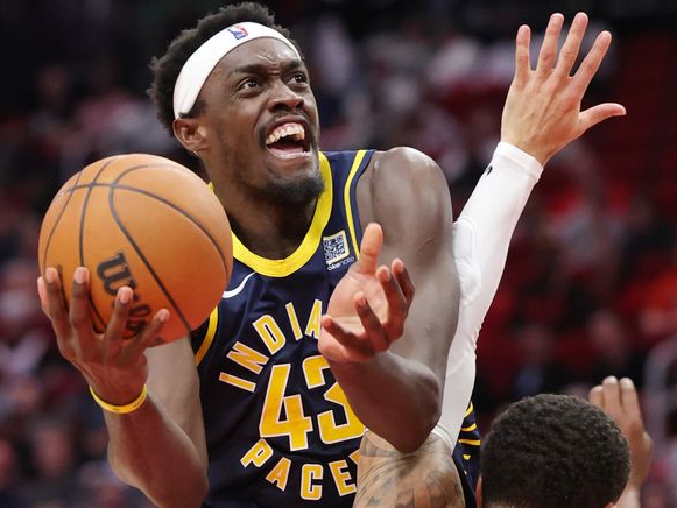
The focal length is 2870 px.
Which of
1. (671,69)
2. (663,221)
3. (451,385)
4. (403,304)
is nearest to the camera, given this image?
(403,304)

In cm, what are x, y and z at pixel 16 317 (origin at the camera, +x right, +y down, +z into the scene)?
(-285, 56, 2545)

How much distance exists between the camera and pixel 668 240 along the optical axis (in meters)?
22.2

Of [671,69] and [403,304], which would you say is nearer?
[403,304]

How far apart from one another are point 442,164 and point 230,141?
1679cm

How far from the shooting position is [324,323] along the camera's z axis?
247 inches

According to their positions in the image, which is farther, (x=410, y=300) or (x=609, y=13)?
(x=609, y=13)

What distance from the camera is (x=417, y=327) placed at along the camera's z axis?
24.0 feet

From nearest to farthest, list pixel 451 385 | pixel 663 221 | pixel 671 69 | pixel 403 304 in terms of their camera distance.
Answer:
pixel 403 304
pixel 451 385
pixel 663 221
pixel 671 69

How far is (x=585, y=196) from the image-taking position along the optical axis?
2349 cm

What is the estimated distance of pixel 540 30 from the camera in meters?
28.4

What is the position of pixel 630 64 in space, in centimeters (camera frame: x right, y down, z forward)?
(290, -187, 2839)

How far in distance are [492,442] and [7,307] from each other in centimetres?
1933

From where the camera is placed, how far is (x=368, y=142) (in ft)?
82.9

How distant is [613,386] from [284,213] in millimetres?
1245

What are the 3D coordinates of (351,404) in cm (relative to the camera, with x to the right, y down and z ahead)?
(3, 35, 673)

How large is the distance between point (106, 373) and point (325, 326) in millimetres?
566

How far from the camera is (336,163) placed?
27.7 feet

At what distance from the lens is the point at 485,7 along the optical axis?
28.7 meters

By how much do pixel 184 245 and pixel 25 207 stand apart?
21013mm

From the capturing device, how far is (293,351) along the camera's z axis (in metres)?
7.90

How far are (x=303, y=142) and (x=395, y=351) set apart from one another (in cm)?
116

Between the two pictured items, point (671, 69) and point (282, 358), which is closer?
point (282, 358)
